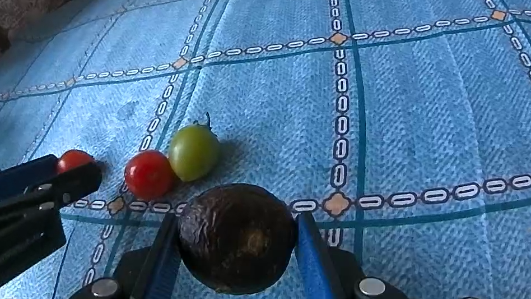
Operator: Would the red tomato @ [149, 177] go between two walls 10 millimetres apart?
Robot: no
Operator: Would the green fruit @ [192, 154] go between two walls 50 millimetres apart?
Robot: yes
Operator: In terms of depth, which comes first from the camera: the green fruit @ [192, 154] or the dark brown round fruit @ [236, 233]?
Robot: dark brown round fruit
Operator: Camera-to-red tomato @ [149, 177] range? In millimeters, please. Number only.
Robot: 180
Operator: Camera distance of the blue cloth @ [476, 121]? In millimeters, please. Number only.
Robot: 151
